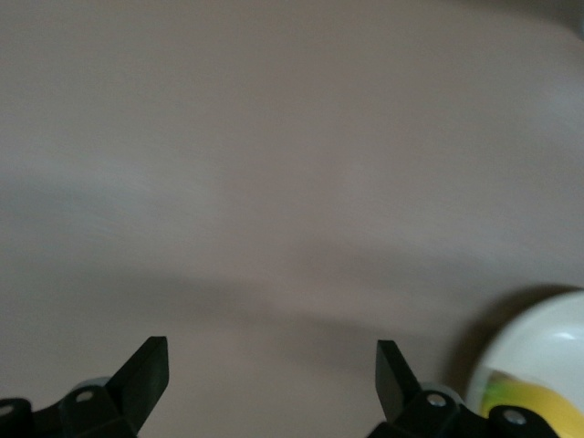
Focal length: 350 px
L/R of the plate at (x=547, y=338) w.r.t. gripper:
Right.
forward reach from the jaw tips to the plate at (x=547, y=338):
98 mm.
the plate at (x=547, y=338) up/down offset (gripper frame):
34 mm down.
